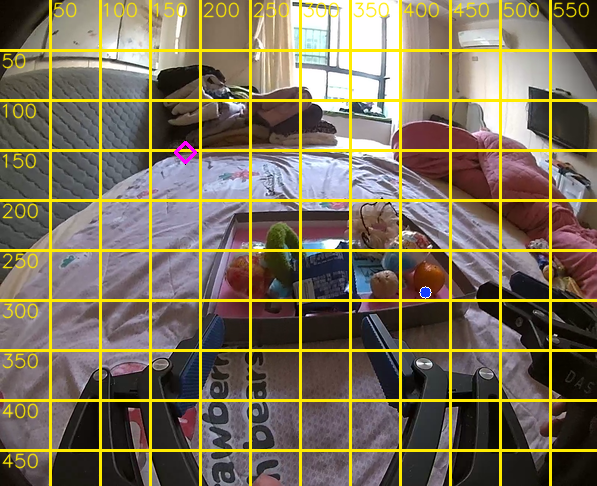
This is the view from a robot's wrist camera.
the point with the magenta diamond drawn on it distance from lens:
1079 mm.
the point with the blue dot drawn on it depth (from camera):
241 mm.
